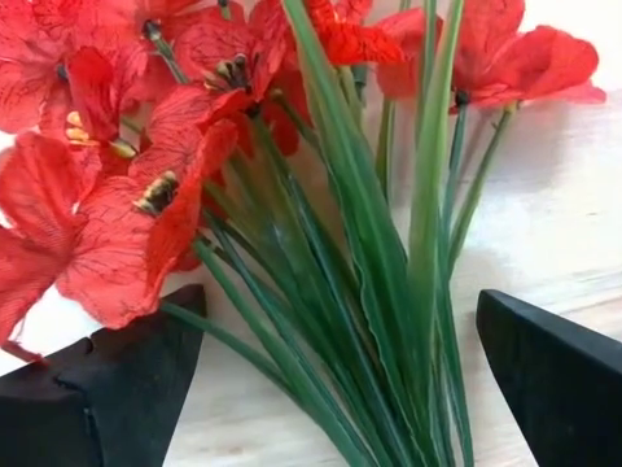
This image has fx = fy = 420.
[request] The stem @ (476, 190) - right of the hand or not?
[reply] yes
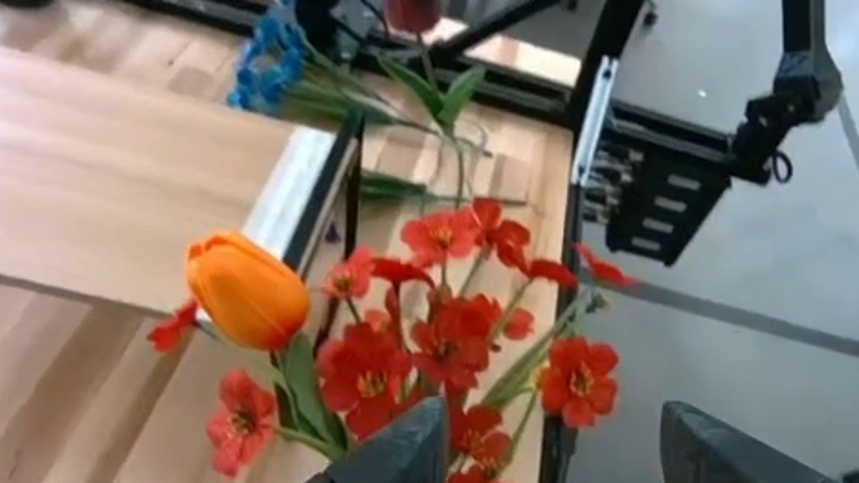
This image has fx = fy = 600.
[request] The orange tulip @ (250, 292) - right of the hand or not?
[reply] no
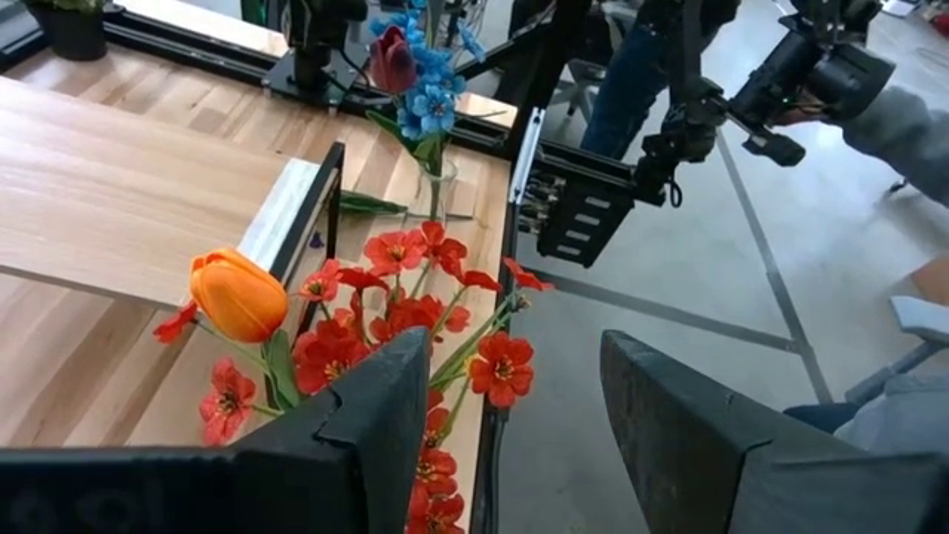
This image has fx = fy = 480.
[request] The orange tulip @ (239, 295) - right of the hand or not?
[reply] no
